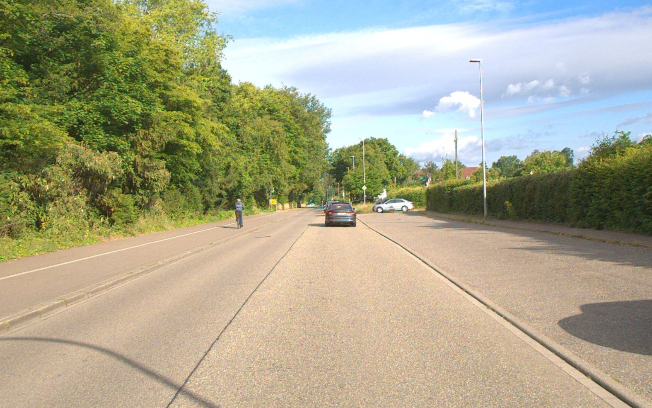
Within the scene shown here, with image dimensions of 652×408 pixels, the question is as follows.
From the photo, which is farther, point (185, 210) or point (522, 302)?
point (185, 210)

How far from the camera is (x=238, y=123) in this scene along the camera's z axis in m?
64.6

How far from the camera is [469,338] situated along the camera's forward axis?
744 cm

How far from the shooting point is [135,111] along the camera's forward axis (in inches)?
1175

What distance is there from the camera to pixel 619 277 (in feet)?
38.7

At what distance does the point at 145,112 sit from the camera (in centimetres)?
3106

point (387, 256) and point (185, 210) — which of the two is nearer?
point (387, 256)

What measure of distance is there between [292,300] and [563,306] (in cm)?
395

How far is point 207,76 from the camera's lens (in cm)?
6206

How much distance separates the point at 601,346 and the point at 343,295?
4637 mm

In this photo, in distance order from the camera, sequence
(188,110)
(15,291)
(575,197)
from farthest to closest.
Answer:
(188,110) → (575,197) → (15,291)

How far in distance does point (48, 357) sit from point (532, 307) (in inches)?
248

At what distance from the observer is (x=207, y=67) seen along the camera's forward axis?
57.5 meters

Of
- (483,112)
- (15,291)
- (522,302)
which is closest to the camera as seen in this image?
(522,302)

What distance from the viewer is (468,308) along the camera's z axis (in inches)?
376

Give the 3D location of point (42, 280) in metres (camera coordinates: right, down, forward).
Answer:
(-5.73, 1.48, 13.54)

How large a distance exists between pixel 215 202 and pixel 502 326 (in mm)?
48556

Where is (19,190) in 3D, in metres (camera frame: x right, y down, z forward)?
(-10.15, -0.42, 22.22)

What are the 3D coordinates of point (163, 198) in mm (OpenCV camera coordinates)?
(-10358, -348, 42662)

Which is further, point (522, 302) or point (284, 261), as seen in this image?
point (284, 261)

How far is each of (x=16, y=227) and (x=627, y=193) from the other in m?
19.0

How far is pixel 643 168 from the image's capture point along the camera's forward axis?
19496 mm

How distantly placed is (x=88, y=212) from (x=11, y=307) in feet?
70.1
